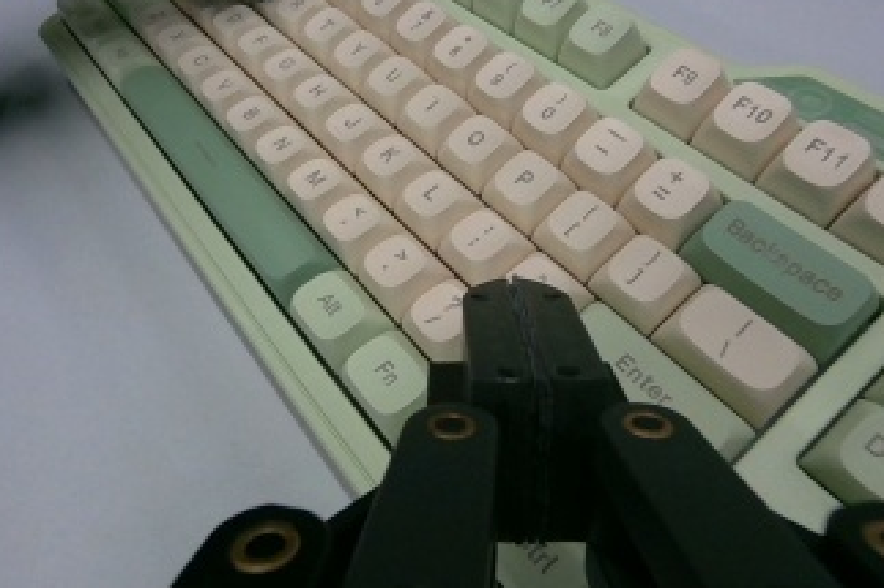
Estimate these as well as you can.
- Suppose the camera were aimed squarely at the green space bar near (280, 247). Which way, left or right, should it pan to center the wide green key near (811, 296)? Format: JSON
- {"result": "right"}
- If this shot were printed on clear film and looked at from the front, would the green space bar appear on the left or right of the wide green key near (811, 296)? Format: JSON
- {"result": "left"}
